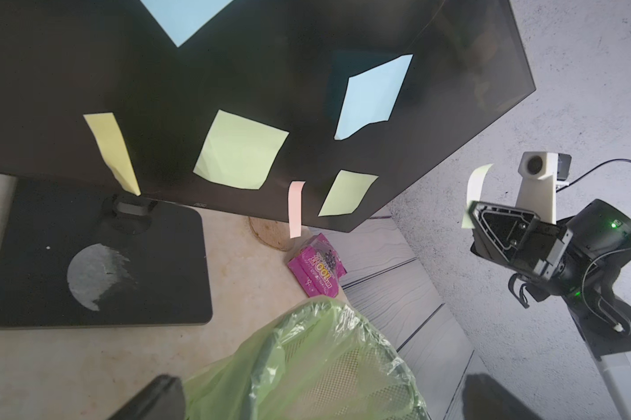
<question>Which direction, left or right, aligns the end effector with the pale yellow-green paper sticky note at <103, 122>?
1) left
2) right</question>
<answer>1</answer>
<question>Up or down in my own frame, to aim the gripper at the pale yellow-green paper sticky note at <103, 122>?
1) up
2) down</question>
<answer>1</answer>
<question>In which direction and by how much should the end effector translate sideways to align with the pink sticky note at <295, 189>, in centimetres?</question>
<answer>1.8 cm left</answer>
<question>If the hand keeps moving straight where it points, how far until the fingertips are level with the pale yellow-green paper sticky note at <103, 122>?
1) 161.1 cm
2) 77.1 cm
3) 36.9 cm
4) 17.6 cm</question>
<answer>4</answer>
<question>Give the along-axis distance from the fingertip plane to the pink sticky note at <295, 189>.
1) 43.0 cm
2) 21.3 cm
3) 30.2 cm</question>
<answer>3</answer>
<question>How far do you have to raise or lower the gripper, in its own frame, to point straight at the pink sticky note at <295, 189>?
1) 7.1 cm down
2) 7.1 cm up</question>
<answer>1</answer>
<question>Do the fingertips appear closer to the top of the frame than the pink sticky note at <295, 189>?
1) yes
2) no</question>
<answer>2</answer>
